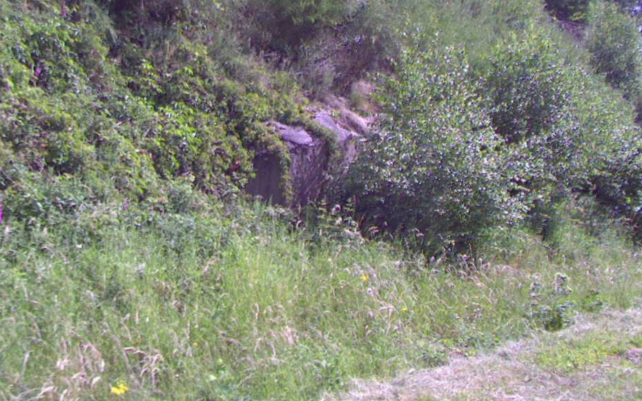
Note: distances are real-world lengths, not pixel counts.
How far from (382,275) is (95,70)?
4811 mm

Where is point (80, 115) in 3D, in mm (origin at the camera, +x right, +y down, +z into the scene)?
(-3025, -1041, 8291)

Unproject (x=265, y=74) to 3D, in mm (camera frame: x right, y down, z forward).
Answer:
(-924, -1995, 11312)

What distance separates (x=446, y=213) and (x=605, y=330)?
290 centimetres

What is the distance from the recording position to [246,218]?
361 inches

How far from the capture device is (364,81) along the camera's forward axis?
12984 millimetres

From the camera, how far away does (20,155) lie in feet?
23.5

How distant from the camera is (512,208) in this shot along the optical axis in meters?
11.5

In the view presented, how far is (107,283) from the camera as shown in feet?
19.5

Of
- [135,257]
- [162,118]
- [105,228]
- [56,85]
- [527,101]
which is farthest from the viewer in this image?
[527,101]

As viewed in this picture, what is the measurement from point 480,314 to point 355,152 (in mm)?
3730

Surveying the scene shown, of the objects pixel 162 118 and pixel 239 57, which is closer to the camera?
pixel 162 118

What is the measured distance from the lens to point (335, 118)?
11.8m

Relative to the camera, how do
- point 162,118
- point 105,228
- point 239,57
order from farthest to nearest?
1. point 239,57
2. point 162,118
3. point 105,228

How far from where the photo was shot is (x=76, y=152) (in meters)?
7.86

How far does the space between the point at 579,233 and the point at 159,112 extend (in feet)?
28.9

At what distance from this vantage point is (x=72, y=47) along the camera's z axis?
29.9ft

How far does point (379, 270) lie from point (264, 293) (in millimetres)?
1829

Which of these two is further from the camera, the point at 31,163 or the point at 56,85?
the point at 56,85

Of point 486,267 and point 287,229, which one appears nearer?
point 287,229

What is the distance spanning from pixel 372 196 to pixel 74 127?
15.3 feet

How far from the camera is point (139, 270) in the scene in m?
6.43

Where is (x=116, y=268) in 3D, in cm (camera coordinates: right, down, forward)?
(-196, 63, 635)
